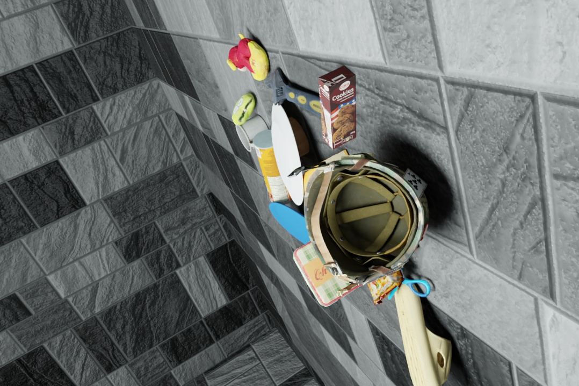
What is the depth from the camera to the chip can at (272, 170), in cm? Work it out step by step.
Edge pixels: (261, 131), (281, 203)
Actual size across the line of sight ≈ 20.5 cm
Apparent size = sqrt((281 - 261)^2 + (203 - 131)^2) = 75 px
Focal length ≈ 490 px
Distance from the camera = focal length * actual size / apparent size = 490 * 20.5 / 75 = 133.9 cm
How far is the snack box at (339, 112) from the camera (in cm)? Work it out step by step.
Edge pixels: (336, 69), (340, 146)
Actual size across the line of sight ≈ 13.2 cm
Apparent size = sqrt((340 - 336)^2 + (146 - 69)^2) = 77 px
Distance from the camera = focal length * actual size / apparent size = 490 * 13.2 / 77 = 84.0 cm
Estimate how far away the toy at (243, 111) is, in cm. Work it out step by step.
Edge pixels: (251, 93), (235, 124)
Actual size across the line of sight ≈ 9.6 cm
Apparent size = sqrt((251 - 235)^2 + (124 - 93)^2) = 35 px
Distance from the camera = focal length * actual size / apparent size = 490 * 9.6 / 35 = 134.4 cm
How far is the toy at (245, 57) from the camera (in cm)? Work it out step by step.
Edge pixels: (229, 50), (269, 70)
Actual size across the line of sight ≈ 10.1 cm
Apparent size = sqrt((269 - 229)^2 + (70 - 50)^2) = 45 px
Distance from the camera = focal length * actual size / apparent size = 490 * 10.1 / 45 = 110.0 cm
